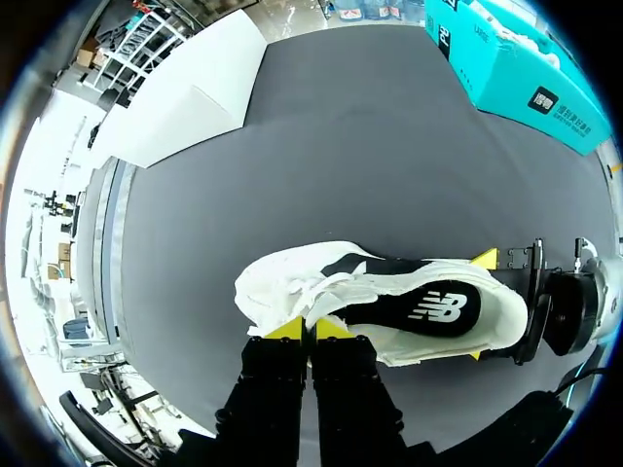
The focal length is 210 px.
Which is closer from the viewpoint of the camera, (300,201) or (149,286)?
(300,201)

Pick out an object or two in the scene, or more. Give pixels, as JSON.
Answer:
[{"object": "shoe tongue", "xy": [327, 297]}]

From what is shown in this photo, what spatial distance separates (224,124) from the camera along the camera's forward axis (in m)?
0.296

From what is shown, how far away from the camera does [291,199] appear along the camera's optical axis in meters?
0.267

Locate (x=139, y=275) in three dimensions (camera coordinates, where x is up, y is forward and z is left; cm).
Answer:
(-9.5, 38.6, 43.5)

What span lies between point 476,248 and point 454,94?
0.240m

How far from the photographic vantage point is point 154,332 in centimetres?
35.3

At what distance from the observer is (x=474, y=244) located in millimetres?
188

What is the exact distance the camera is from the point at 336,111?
0.260 meters

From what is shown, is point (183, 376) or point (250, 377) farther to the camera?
point (183, 376)

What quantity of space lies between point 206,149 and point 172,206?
13.6cm

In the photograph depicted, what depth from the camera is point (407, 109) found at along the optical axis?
0.226 m

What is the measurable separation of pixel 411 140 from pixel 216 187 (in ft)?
1.004

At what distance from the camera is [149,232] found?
1.246 feet

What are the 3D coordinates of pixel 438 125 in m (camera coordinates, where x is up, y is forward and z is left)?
(0.155, 0.211, -0.177)

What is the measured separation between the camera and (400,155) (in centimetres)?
22.7

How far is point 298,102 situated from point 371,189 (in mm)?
193

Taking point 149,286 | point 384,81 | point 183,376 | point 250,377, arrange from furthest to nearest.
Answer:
1. point 149,286
2. point 183,376
3. point 384,81
4. point 250,377
